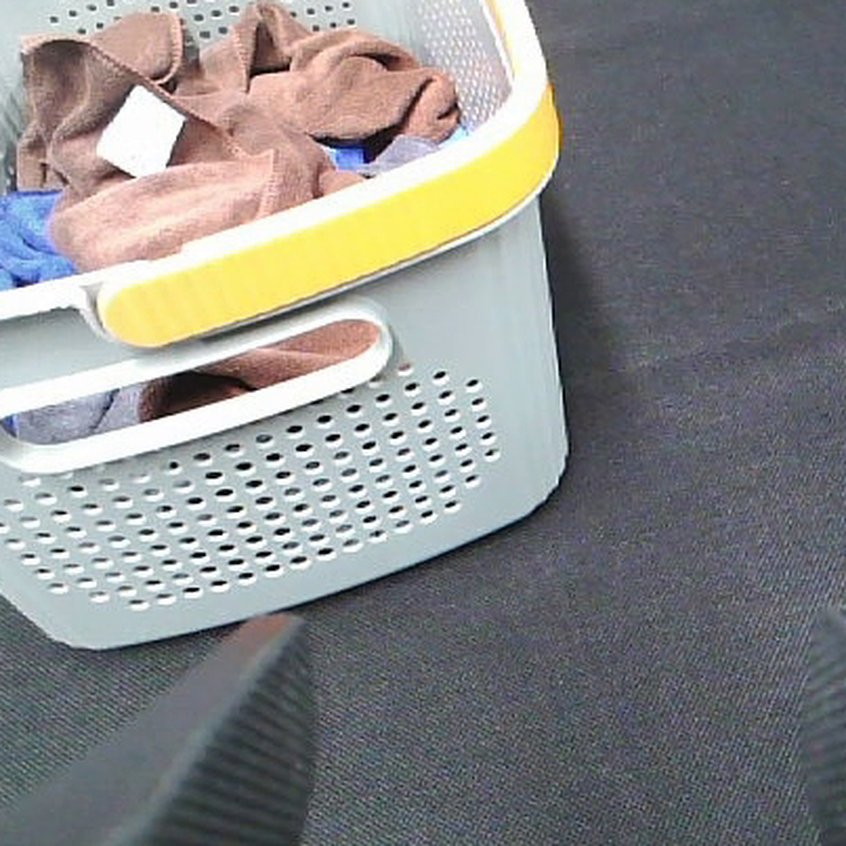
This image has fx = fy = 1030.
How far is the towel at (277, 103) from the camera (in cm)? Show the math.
Real size ~ 22.1 cm
Edge pixels: (17, 166), (425, 68)
Size in the image = sqrt((425 - 17)**2 + (166 - 68)**2) = 420 px
Depth = focal length * real size / size in the image = 1030 * 22.1 / 420 = 54.2 cm
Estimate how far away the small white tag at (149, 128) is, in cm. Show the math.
Real size ~ 3.3 cm
Edge pixels: (122, 168), (166, 104)
Size in the image = sqrt((166 - 122)**2 + (168 - 104)**2) = 78 px
Depth = focal length * real size / size in the image = 1030 * 3.3 / 78 = 43.6 cm
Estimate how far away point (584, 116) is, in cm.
62.9
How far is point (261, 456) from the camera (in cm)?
34.5
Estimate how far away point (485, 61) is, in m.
0.419
